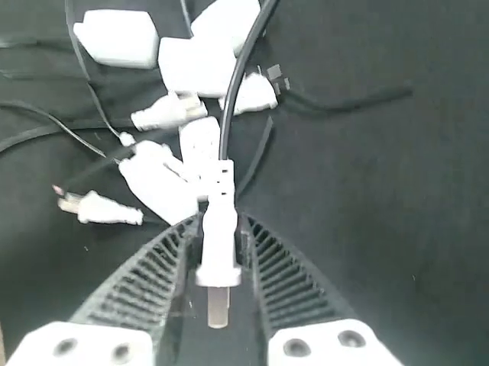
Tip to tip, the chunky white plastic connector seen at column 172, row 110 measures about 5.1 cm.
In reality, the chunky white plastic connector seen at column 172, row 110 is 2.3 cm wide.
The depth at the white plug seen at column 92, row 207 is 22.7 cm.
